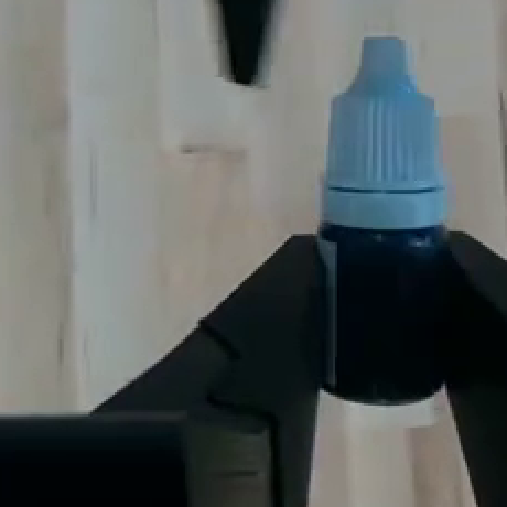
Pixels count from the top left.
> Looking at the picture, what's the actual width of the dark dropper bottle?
about 16 mm
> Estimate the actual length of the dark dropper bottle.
about 49 mm
